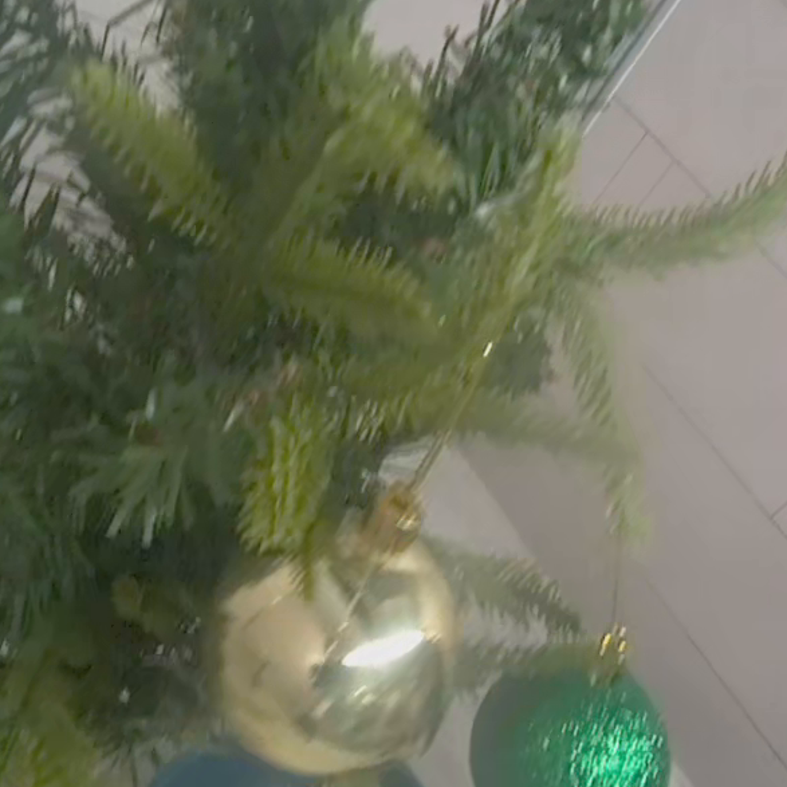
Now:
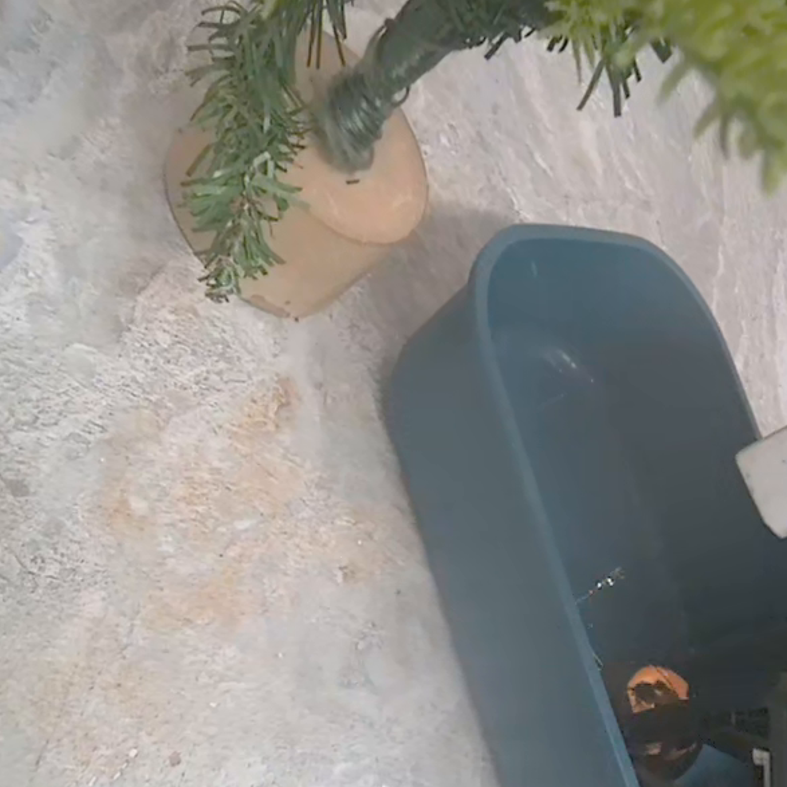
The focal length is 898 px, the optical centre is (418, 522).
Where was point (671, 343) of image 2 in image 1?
hidden
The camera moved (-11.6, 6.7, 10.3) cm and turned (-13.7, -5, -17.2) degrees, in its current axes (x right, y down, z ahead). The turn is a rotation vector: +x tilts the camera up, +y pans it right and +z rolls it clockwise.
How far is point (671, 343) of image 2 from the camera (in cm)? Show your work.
Match in image 1: hidden, so can't triangulate
Depth ~ 40.9 cm
